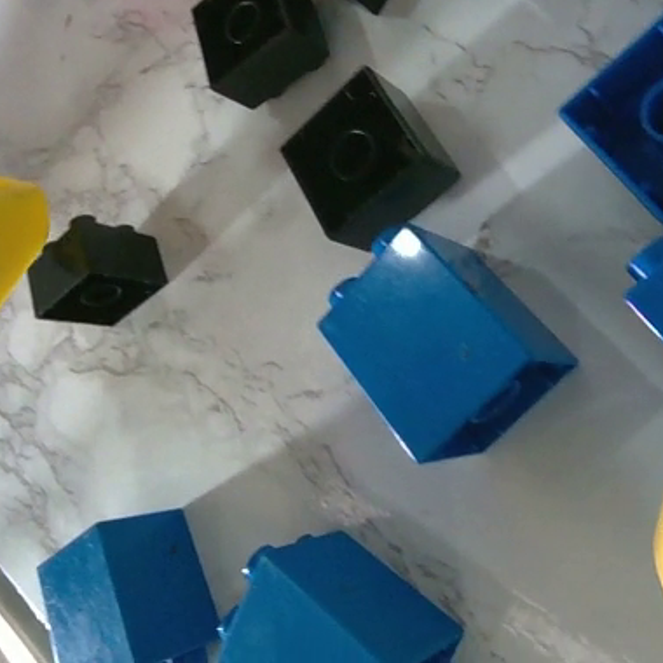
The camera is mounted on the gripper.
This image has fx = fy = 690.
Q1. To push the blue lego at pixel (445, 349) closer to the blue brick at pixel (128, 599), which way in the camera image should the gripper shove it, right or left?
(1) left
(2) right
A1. 1

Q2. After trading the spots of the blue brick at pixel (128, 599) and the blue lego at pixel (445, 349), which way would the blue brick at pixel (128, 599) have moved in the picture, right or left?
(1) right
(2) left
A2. 1

